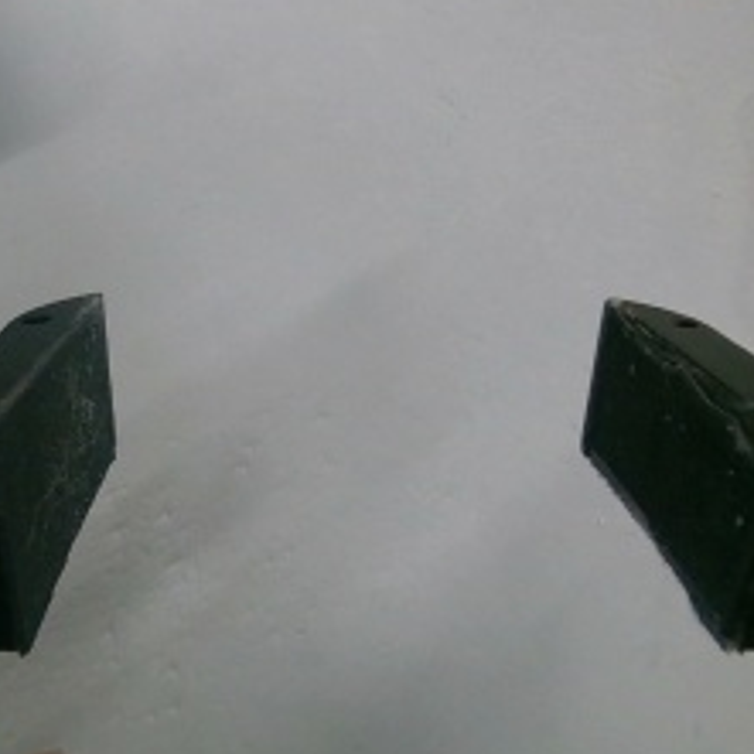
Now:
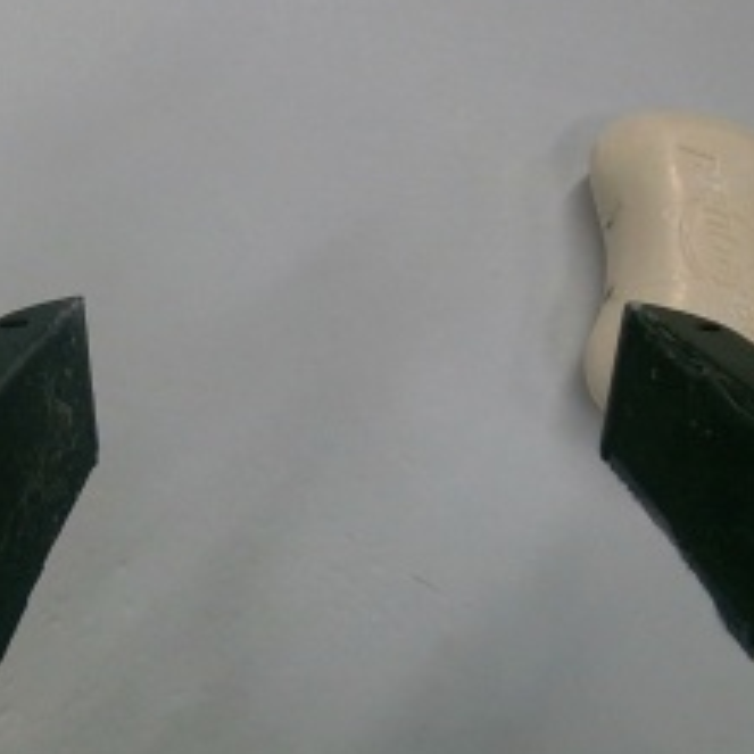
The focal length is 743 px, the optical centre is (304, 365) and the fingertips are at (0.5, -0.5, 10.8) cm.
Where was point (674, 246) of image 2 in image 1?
out of view
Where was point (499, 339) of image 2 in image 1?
[722, 256]
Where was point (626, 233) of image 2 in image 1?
out of view
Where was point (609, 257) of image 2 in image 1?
out of view
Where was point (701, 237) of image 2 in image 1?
out of view
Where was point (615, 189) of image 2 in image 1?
out of view
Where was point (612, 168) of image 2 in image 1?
out of view
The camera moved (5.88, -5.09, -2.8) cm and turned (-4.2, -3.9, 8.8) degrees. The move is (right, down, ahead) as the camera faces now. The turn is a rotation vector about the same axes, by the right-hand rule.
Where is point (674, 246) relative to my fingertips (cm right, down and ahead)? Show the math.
Match in image 1: out of view, so can't triangulate
Depth by eye ≈ 18.7 cm
Right of the camera = (x − centre x) × depth ÷ focal length = (674 − 304) × 18.7 ÷ 743 = 9.3 cm
Down from the camera = (y − centre y) × depth ÷ focal length = (246 − 365) × 18.7 ÷ 743 = -3.0 cm
From the fingertips = (right, down, depth) − fingertips = (9.3, -3.0, 18.7) − (0.5, -0.5, 10.8) = (8.8, -2.5, 7.9) cm
Between the fingers? no
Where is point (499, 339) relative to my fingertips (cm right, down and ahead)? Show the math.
Match in image 1: (722, 256)
Lens distortion: small
With the camera's turn undone = (722, 256) rotated by (4.2, 3.9, -8.8) degrees = (772, 123)
Parallax in x = 772 − 499 = 273 px
Pixels from centre = 772 − 304 = 468 px
Depth = (focal length × move right − pixels from centre × move ahead) ÷ parallax = (743 × 5.88 − 468 × (-2.8)) ÷ 273 = (4368.84 − (-1310.4)) ÷ 273 = 5679.24 ÷ 273 = 20.8 cm
Right of the camera = (x − centre x) × depth ÷ focal length = (499 − 304) × 20.8 ÷ 743 = 5.5 cm
Down from the camera = (y − centre y) × depth ÷ focal length = (339 − 365) × 20.8 ÷ 743 = -0.7 cm
From the fingertips = (right, down, depth) − fingertips = (5.5, -0.7, 20.8) − (0.5, -0.5, 10.8) = (5.0, -0.2, 10.0) cm
Between the fingers? no
